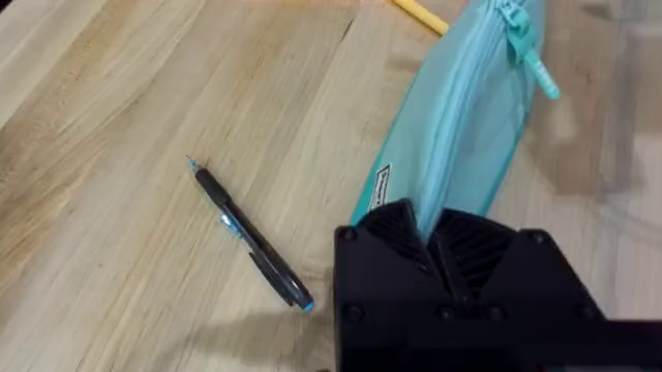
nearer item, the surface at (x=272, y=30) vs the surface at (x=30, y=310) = The surface at (x=30, y=310)
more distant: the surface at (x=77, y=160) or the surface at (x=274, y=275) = The surface at (x=77, y=160)
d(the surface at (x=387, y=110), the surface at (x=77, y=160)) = 25.2cm
